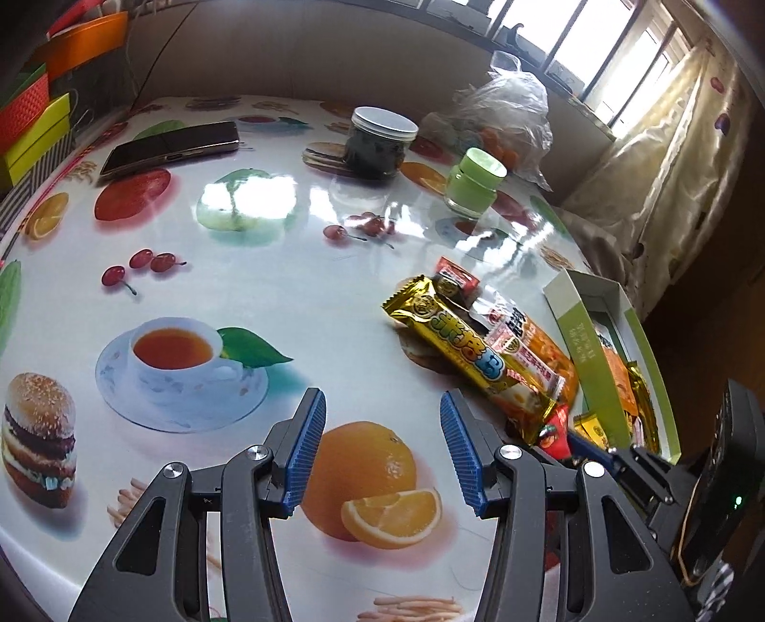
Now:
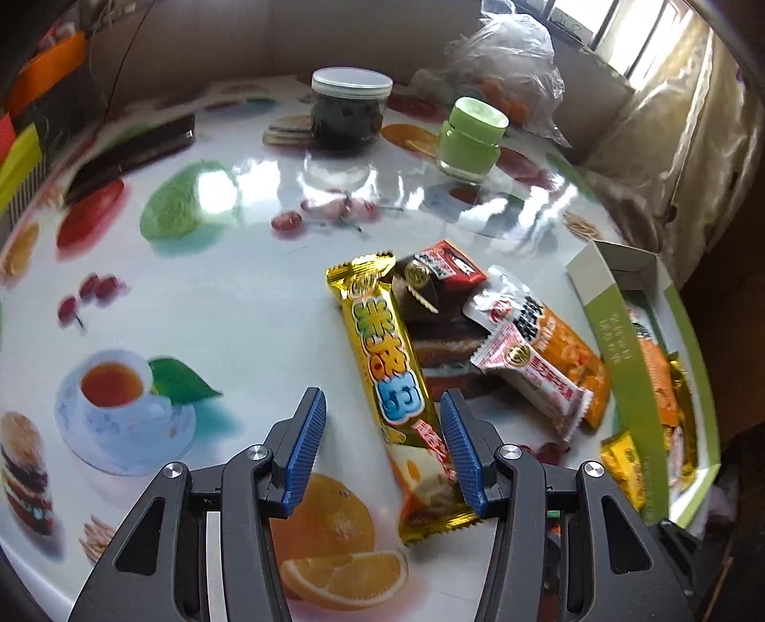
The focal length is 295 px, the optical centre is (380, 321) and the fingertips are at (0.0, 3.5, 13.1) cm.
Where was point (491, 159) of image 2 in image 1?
[488, 201]
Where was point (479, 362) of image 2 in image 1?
[483, 348]
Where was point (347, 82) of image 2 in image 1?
[383, 123]
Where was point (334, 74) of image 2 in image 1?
[371, 114]
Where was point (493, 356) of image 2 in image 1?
[493, 345]
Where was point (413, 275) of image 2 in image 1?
[445, 288]
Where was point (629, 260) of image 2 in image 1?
[596, 286]
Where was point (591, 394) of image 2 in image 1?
[564, 380]
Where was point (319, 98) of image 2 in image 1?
[355, 132]
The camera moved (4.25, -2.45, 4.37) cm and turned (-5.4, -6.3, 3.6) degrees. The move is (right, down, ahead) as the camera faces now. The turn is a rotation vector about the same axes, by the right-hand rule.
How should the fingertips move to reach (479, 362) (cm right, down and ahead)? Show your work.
Same point in image 1: (483, 348)
Lens distortion: small
With the camera's turn undone = (483, 348) rotated by (5.4, 6.3, -3.6) degrees = (521, 313)
Disparity in y = 313 - 362 = -49 px
Pixels from centre = 313 - 321 = -8 px
Depth = (focal length * move down - pixels from centre * move ahead) / disparity = (295 * (-2.45) - (-8) * 4.37) / (-49) = (-722.75 - (-34.96)) / (-49) = -687.79 / (-49) = 14.0 cm
Right of the camera: about 5.0 cm
Down from the camera: about 2.0 cm
Offset = (right, down, depth) - fingertips = (5.0, 2.0, 14.0) - (0.0, 3.5, 13.1) = (5.0, -1.5, 0.9) cm
Would the fingertips close on that exact spot? maybe
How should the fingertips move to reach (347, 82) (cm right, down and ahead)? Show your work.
Same point in image 1: (383, 123)
Lens distortion: too large to triangulate
Estimated depth: about 17.8 cm
Right of the camera: about -2.6 cm
Down from the camera: about -19.2 cm
Offset = (right, down, depth) - fingertips = (-2.6, -19.2, 17.8) - (0.0, 3.5, 13.1) = (-2.6, -22.7, 4.7) cm
Would the fingertips close on that exact spot? no
